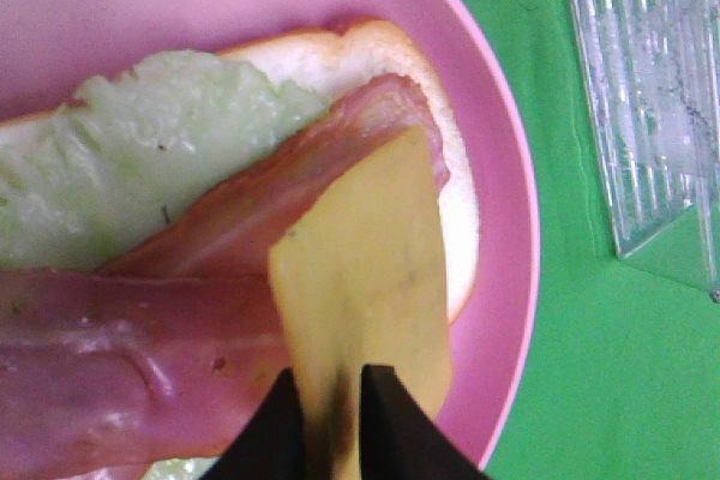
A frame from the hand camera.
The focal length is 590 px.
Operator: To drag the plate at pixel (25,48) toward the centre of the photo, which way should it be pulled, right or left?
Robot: Right.
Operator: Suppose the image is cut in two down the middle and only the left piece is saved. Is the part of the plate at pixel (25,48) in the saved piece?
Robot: Yes.
